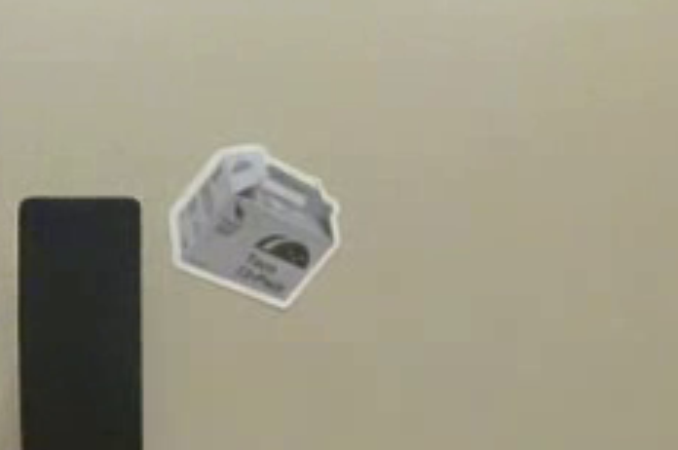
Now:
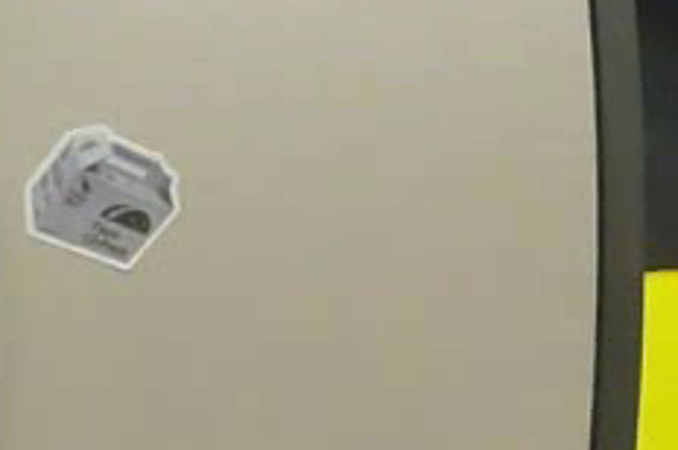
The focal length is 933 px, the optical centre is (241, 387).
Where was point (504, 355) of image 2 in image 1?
[647, 383]
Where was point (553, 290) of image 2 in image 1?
out of view
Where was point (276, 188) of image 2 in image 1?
[430, 214]
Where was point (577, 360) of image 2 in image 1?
out of view
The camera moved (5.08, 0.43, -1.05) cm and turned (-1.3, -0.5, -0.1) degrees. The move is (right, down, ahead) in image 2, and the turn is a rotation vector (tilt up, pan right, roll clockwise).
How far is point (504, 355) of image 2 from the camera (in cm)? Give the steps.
Same point in image 1: (647, 383)
Lens distortion: too large to triangulate
Estimated depth ≈ 30.0 cm
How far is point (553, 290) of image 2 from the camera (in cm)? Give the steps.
Same point in image 1: out of view, so can't triangulate
Estimated depth ≈ 29.7 cm
